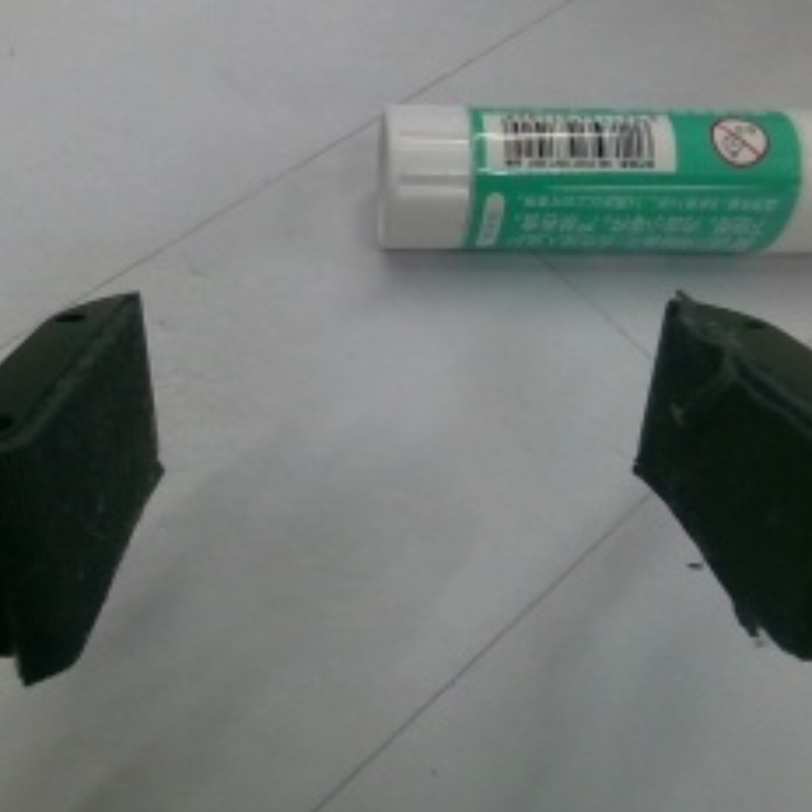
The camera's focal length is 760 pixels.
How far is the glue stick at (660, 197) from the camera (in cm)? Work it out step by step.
True size: about 2.3 cm
Opposite edges: (660, 251), (662, 114)
Apparent size = sqrt((662 - 660)^2 + (251 - 114)^2) = 137 px
Depth = focal length * true size / apparent size = 760 * 2.3 / 137 = 12.8 cm
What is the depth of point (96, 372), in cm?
8.6
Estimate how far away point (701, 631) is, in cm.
12.1
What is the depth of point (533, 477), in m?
0.130
